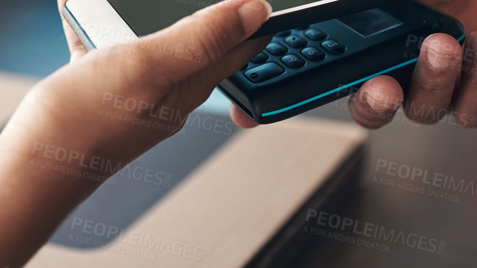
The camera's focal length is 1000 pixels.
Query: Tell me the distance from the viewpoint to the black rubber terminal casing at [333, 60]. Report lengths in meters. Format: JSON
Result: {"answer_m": 0.336}
